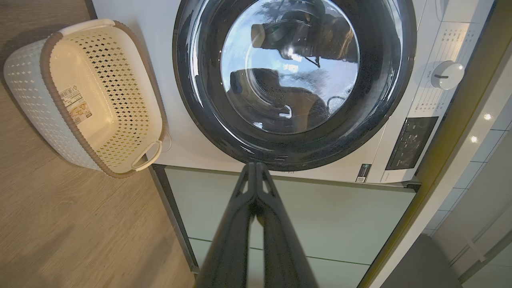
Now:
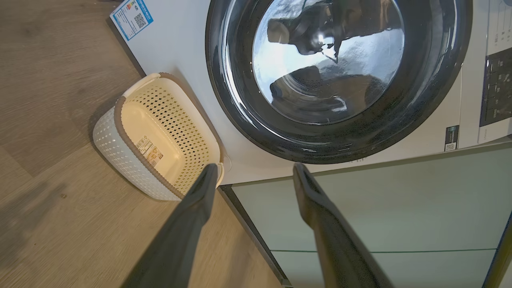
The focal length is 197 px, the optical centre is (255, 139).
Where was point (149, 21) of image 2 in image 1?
out of view
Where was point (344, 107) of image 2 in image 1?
[291, 122]
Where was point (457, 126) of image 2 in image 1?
[370, 165]
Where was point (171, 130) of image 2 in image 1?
[110, 89]
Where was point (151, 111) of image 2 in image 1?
[91, 59]
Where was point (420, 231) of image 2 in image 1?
[321, 240]
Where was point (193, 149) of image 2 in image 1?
[130, 117]
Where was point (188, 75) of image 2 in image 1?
[148, 36]
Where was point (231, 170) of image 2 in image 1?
[169, 151]
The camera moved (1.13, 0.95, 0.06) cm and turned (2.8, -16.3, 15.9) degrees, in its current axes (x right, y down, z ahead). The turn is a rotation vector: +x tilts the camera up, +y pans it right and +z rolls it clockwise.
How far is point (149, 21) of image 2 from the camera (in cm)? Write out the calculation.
In image 1: out of view, so can't triangulate
Depth ≈ 45.2 cm
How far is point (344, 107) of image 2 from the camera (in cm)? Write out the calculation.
In image 1: (291, 122)
Lens distortion: small
Corrected for the turn = (291, 122) rotated by (-2.8, 16.3, -15.9) degrees = (347, 112)
Disparity in y = 112 - 107 = 5 px, too small to triangulate
Depth ≈ 43.5 cm
